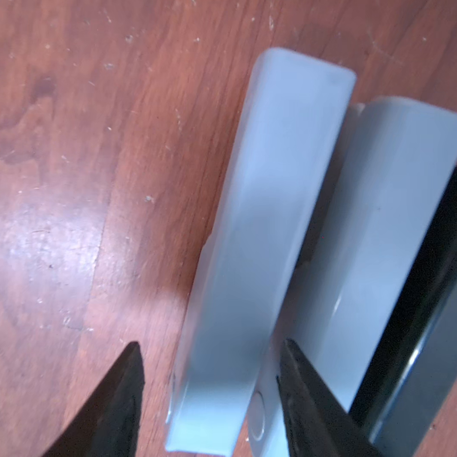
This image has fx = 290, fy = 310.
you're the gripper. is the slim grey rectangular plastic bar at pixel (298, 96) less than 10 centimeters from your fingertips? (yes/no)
Yes

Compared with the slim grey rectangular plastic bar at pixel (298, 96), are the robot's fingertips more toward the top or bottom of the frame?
Bottom

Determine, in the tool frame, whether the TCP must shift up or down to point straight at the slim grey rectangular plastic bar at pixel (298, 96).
Up

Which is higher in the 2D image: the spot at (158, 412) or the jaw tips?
The jaw tips

